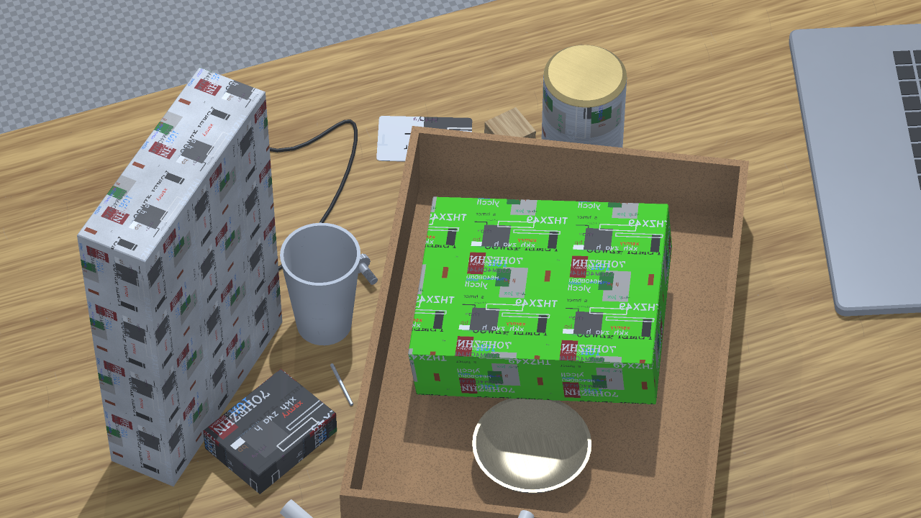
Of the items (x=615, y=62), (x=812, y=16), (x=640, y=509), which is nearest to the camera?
(x=640, y=509)

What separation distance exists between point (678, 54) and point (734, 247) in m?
0.304

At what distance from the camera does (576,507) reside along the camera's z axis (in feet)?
8.599

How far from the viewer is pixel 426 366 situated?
8.649 ft

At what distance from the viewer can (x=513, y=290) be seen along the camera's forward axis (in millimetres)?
2653

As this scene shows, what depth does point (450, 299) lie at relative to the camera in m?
2.654

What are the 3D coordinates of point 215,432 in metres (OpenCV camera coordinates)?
(-0.206, 0.146, 2.639)

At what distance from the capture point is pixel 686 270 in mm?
2778

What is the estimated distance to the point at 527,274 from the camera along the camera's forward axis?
266.1 centimetres

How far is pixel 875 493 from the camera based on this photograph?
2.633 meters

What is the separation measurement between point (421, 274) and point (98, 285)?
13.03 inches

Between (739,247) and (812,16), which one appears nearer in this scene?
(739,247)

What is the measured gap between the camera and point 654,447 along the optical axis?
8.724 feet

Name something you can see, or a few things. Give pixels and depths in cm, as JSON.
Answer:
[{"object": "cup", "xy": [321, 280], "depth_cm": 273.7}]

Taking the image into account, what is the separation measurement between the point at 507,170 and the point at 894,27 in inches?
16.37

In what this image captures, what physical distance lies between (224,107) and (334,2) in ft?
4.632

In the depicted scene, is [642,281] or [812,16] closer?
[642,281]

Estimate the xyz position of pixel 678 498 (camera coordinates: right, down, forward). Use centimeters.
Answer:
(18.3, 20.0, 262.7)
